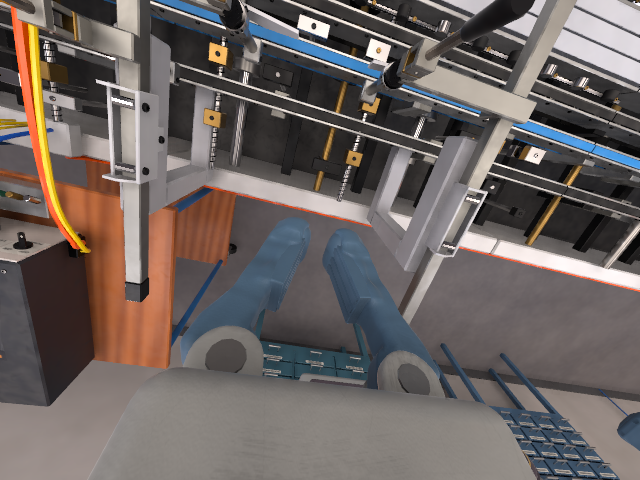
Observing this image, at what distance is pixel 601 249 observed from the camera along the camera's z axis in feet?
4.891

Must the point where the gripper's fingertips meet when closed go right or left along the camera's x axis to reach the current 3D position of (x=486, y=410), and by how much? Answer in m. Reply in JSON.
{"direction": "right", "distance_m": 0.036}

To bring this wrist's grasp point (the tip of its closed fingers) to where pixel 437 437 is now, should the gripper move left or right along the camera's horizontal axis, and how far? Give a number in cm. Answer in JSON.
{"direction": "right", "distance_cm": 2.3}

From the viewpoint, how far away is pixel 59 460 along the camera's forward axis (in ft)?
3.632

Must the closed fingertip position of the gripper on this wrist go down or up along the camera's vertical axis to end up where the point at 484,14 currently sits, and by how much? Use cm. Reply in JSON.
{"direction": "up", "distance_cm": 17.3}

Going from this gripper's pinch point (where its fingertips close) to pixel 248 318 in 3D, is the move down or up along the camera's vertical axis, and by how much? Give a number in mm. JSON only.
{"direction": "down", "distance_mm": 22}

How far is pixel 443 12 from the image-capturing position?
21.80 inches

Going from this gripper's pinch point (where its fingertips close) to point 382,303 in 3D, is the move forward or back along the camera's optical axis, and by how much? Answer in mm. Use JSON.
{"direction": "back", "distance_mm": 32}

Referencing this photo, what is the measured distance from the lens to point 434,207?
490 millimetres

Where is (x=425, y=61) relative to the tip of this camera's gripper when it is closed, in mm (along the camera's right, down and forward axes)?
(125, -210, 168)

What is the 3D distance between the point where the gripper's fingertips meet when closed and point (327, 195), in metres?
0.735

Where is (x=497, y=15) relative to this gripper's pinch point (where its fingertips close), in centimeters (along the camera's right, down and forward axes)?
(13.0, -16.3, 5.6)

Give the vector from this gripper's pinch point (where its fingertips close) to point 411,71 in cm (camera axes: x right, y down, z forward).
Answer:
(11.8, -21.5, 19.2)

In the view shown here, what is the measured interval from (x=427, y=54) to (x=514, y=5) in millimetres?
128

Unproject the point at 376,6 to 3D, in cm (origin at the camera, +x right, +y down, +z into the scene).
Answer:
(12.7, -52.5, 55.8)

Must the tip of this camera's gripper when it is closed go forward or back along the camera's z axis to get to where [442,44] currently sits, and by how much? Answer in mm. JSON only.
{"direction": "forward", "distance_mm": 130}

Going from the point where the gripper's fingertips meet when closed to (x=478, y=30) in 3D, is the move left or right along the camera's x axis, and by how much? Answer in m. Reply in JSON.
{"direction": "right", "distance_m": 0.130}

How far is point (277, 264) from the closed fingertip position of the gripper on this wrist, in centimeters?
3.6
